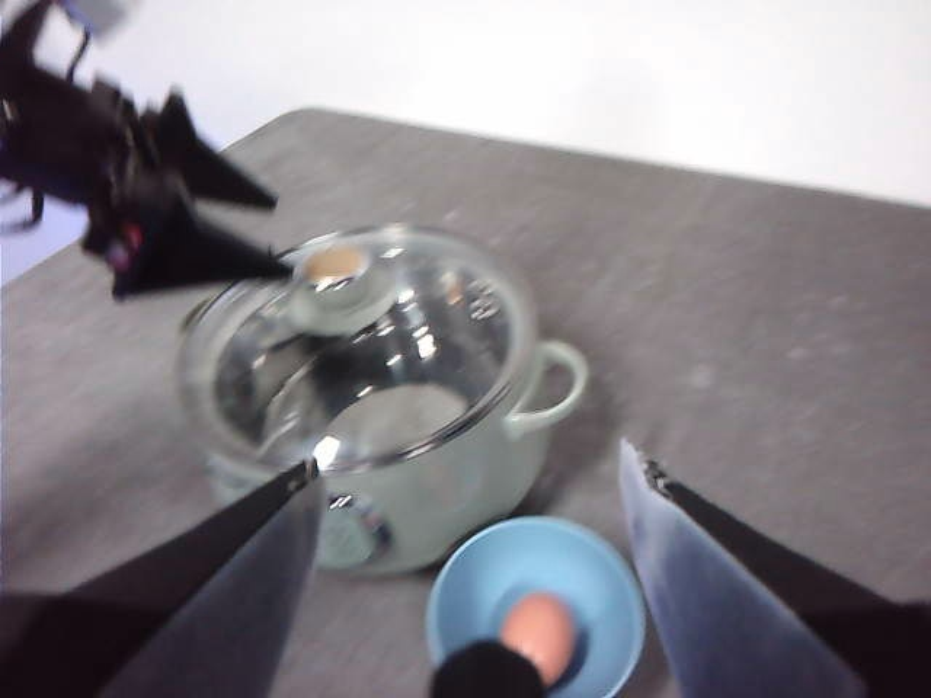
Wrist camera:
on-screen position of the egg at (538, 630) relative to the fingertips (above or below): Below.
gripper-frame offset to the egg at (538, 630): Right by 3.6 cm / down by 21.7 cm / forward by 17.9 cm.
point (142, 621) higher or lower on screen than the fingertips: Lower.
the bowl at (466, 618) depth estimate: 40.3 cm.
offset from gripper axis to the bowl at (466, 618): Left by 0.6 cm / down by 22.9 cm.
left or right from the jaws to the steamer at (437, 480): Left.
